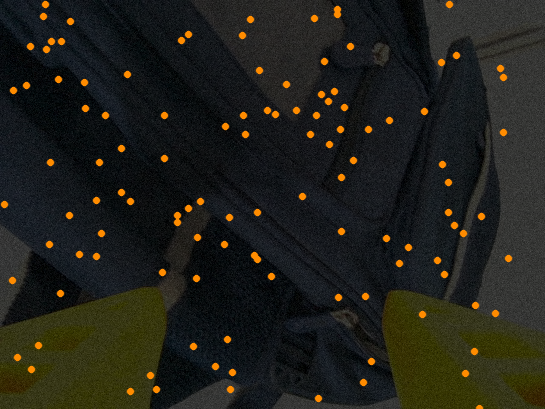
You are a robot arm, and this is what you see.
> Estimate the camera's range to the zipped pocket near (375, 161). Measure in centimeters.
16.2 cm
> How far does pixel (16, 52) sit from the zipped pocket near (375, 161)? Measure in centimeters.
15.0 cm
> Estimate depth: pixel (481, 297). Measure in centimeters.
54.5 cm
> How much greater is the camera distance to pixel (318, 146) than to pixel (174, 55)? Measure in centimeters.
3.2 cm
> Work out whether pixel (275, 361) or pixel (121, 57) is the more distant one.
Pixel (275, 361)
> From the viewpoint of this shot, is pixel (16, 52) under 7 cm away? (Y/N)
N
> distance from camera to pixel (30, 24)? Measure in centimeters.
10.2 cm
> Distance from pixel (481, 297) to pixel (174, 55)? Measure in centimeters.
61.1 cm
